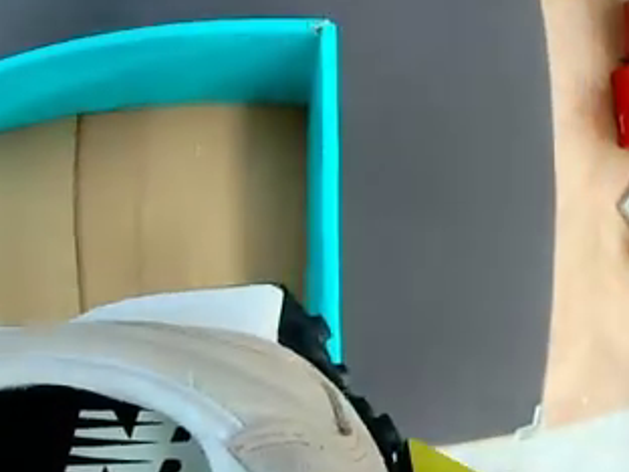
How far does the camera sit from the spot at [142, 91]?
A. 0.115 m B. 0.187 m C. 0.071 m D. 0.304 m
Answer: D. 0.304 m
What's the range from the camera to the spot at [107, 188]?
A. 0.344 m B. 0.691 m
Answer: A. 0.344 m
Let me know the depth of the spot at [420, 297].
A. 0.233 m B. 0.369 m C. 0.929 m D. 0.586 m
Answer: B. 0.369 m
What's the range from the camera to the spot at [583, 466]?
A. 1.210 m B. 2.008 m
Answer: A. 1.210 m
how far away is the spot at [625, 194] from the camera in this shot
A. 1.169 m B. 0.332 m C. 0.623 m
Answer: A. 1.169 m
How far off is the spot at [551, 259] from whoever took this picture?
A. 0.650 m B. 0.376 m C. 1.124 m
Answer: B. 0.376 m
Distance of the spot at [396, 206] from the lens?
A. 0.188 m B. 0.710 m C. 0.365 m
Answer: C. 0.365 m
